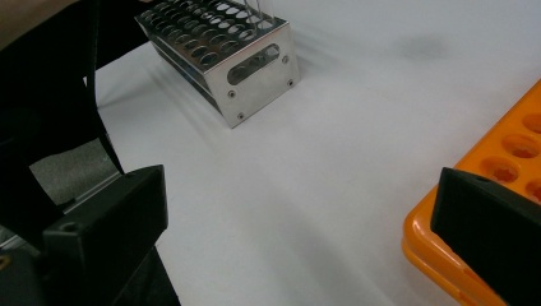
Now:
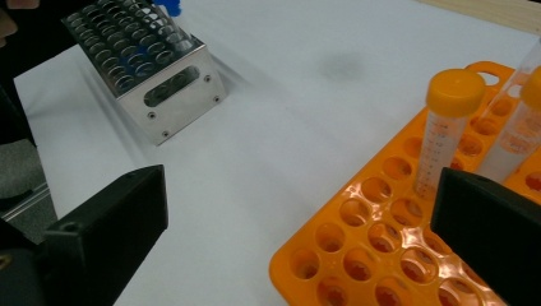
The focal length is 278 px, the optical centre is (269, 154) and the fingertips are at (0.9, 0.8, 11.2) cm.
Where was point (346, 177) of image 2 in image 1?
[458, 152]
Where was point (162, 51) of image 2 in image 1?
[244, 30]
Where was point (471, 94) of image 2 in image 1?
out of view
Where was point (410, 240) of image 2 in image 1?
out of view
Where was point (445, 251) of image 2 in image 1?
out of view
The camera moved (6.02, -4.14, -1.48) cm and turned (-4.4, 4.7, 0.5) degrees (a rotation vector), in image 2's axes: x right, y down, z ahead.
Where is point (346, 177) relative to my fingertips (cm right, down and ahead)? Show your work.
Same point in image 1: (458, 152)
Lens distortion: small
Without the rotation = (458, 152) rotated by (4.4, -4.7, -0.5) degrees = (427, 130)
Shift in x = 427 − 346 = 81 px
Pixels from centre = 427 − 269 = 158 px
Depth = (focal length × move right − pixels from centre × move ahead) ÷ shift = (278 × 6.02 − 158 × (-1.48)) ÷ 81 = (1673.56 − (-233.84)) ÷ 81 = 1907.4 ÷ 81 = 23.5 cm
Right of the camera = (x − centre x) × depth ÷ focal length = (346 − 269) × 23.5 ÷ 278 = 6.5 cm
Down from the camera = (y − centre y) × depth ÷ focal length = (177 − 154) × 23.5 ÷ 278 = 1.9 cm
Offset = (right, down, depth) − fingertips = (6.5, 1.9, 23.5) − (0.9, 0.8, 11.2) = (5.6, 1.1, 12.3) cm
Between the fingers? no
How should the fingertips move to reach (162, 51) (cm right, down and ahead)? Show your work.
Same point in image 1: (244, 30)
Lens distortion: small
Without the rotation = (244, 30) rotated by (4.4, -4.7, -0.5) degrees = (218, 2)
Shift in x = 218 − 162 = 56 px
Pixels from centre = 218 − 269 = -51 px
Depth = (focal length × move right − pixels from centre × move ahead) ÷ shift = (278 × 6.02 − (-51) × (-1.48)) ÷ 56 = (1673.56 − 75.48) ÷ 56 = 1598.08 ÷ 56 = 28.5 cm
Right of the camera = (x − centre x) × depth ÷ focal length = (162 − 269) × 28.5 ÷ 278 = -11.0 cm
Down from the camera = (y − centre y) × depth ÷ focal length = (51 − 154) × 28.5 ÷ 278 = -10.6 cm
Offset = (right, down, depth) − fingertips = (-11.0, -10.6, 28.5) − (0.9, 0.8, 11.2) = (-11.9, -11.4, 17.3) cm
Between the fingers? no
